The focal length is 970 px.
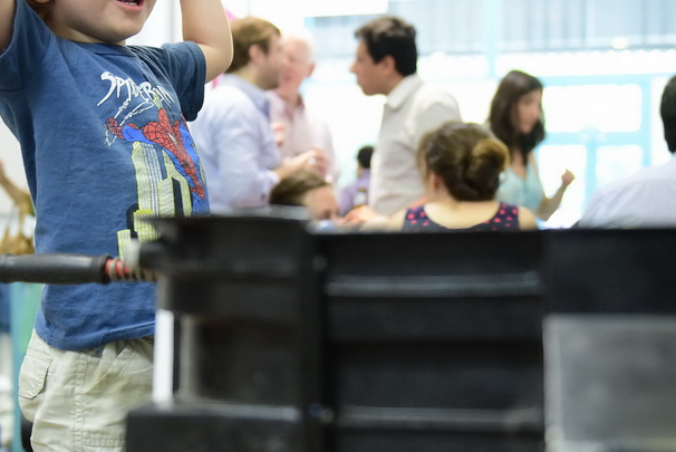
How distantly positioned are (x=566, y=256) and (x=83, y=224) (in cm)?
75

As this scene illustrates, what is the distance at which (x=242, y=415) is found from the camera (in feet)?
1.90

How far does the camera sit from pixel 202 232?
0.59 m

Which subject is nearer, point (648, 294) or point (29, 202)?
point (648, 294)

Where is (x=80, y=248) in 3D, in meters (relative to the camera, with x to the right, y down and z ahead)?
(-0.30, 0.03, 1.14)

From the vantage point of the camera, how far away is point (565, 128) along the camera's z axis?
31.3ft

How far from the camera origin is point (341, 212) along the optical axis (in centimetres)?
481

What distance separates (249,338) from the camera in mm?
595

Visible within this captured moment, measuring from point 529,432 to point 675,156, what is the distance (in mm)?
2024

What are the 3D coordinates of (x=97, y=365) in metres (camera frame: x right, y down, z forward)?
(-0.28, 0.16, 1.13)

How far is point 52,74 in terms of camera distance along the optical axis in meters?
1.17

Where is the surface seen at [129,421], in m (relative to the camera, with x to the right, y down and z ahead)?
(-0.13, 0.12, 0.60)

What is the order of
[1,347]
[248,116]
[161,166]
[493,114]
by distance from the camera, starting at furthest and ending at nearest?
[1,347]
[493,114]
[248,116]
[161,166]

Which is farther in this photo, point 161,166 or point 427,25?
point 427,25

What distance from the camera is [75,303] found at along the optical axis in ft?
3.77

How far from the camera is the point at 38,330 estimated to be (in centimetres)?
120

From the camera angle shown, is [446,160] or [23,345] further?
[23,345]

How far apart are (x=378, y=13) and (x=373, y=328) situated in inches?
360

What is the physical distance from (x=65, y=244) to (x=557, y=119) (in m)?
8.82

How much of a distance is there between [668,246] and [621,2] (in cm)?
949

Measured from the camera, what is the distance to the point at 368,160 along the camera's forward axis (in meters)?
5.78

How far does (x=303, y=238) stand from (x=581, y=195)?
9.12m

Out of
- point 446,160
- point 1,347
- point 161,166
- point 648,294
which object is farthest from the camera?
point 1,347
